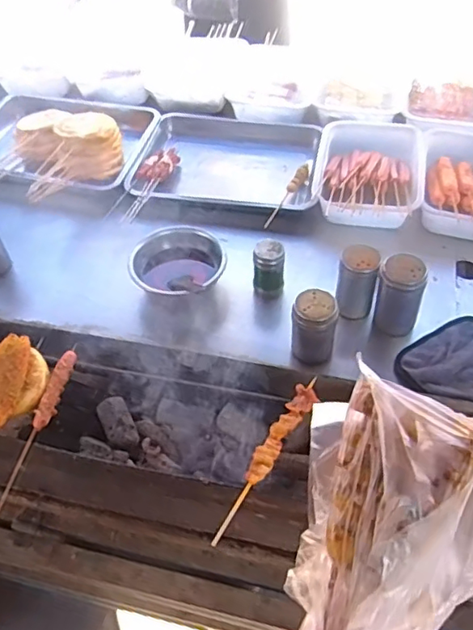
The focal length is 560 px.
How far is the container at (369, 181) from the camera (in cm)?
107.6
